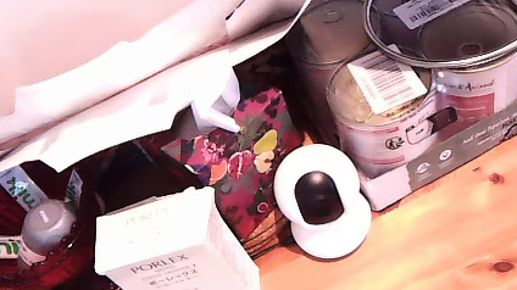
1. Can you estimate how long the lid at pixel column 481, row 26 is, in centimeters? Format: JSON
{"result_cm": 9.1}
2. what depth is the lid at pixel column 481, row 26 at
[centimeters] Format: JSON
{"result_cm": 51.4}
